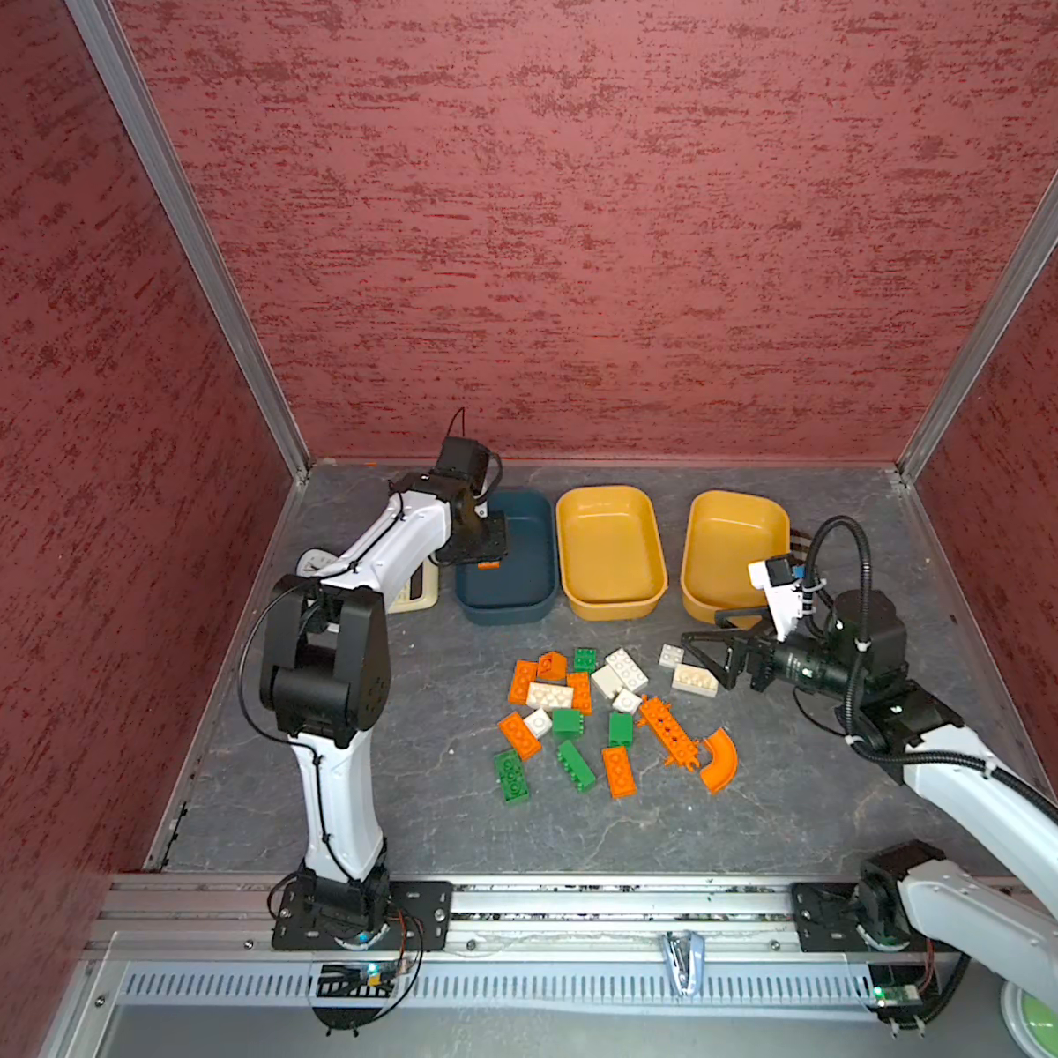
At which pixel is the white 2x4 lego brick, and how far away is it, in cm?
(620, 670), 94.8 cm
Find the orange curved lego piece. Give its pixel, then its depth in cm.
(720, 771), 86.1 cm
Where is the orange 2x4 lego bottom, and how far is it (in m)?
(620, 780), 0.852 m
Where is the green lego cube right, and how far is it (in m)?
(620, 727), 0.879 m
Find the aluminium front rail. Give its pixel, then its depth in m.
(164, 913), 0.763 m
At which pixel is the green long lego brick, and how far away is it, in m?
(577, 766), 0.846 m
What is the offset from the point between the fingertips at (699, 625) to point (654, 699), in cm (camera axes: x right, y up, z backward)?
-4.0, -12.7, -13.2
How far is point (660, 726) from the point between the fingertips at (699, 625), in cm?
19.4
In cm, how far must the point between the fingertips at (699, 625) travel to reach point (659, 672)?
19.9
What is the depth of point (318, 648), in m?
0.559
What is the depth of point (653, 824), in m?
0.824
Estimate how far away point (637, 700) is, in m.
0.927
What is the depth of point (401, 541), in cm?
62.4
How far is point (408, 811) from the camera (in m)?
0.834
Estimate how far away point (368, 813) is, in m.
0.646
